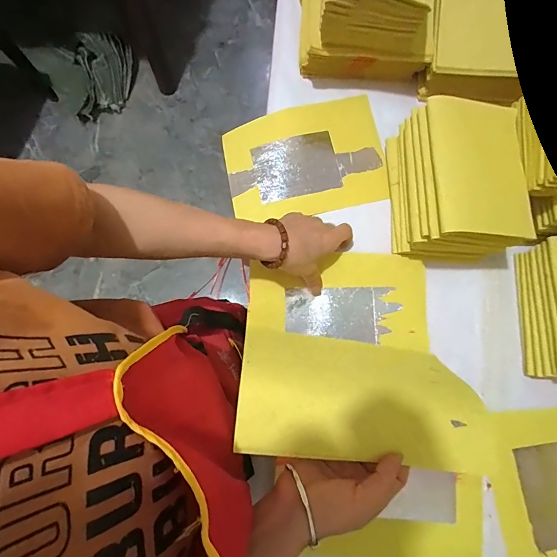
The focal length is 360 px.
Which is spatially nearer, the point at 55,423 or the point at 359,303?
the point at 55,423

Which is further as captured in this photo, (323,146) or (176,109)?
(176,109)

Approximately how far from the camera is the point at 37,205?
0.23 m

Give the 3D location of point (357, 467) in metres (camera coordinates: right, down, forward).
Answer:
(0.068, 0.162, 0.312)

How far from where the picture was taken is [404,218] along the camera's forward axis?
45.4 cm

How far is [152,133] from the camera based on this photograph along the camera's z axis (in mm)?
1530

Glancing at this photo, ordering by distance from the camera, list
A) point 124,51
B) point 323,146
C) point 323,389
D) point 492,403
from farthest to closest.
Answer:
point 124,51, point 323,146, point 492,403, point 323,389

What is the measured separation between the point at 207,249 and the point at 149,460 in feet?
0.69

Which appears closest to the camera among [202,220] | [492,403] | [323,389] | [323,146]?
[323,389]

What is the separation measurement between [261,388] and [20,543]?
0.20 meters

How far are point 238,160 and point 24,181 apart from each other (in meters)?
0.34

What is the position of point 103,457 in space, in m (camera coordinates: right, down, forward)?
(-0.088, 0.090, 0.182)

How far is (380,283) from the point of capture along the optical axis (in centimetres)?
47.0

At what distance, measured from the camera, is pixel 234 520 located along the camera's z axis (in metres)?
0.24

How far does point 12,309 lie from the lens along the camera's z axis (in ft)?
0.60

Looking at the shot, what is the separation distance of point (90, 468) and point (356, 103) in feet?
1.71

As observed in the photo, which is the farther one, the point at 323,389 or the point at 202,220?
the point at 202,220

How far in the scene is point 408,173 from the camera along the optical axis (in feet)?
1.48

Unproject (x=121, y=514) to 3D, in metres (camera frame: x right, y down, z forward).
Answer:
(-0.080, 0.121, 0.185)

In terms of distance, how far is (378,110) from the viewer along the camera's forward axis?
1.696 feet

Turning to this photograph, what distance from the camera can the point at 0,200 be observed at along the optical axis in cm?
20.7

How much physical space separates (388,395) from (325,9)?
42.2cm

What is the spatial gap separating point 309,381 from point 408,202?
0.25 m
